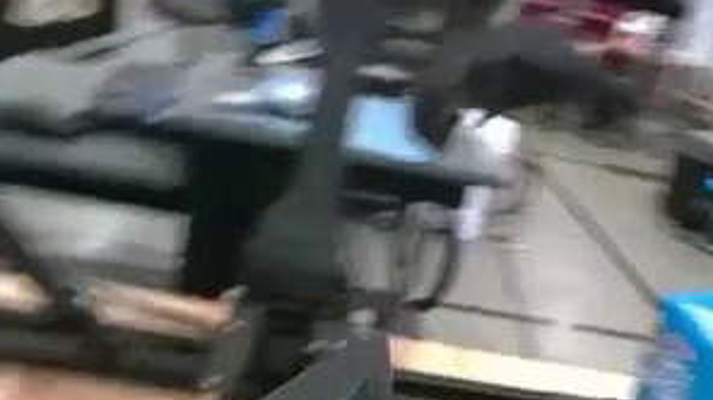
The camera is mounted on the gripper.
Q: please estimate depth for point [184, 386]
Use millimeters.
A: About 702mm.
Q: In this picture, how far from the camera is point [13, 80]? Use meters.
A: About 1.306m.
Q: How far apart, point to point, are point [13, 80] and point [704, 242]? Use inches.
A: About 176.0in.
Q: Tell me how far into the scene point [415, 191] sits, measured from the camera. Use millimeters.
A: About 1120mm.
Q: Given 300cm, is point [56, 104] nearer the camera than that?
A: Yes.
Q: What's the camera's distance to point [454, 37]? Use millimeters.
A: About 349mm.
